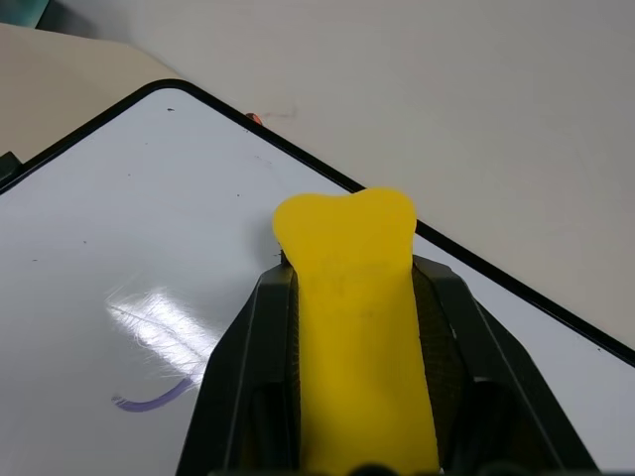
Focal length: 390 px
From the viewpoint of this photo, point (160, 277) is 11.8 centimetres away.
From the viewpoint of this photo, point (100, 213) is 12.5 centimetres away.
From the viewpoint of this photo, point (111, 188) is 12.9 centimetres away.
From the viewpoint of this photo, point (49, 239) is 11.9 centimetres away.
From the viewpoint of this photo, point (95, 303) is 11.3 centimetres away.
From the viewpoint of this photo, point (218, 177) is 13.4 centimetres away.
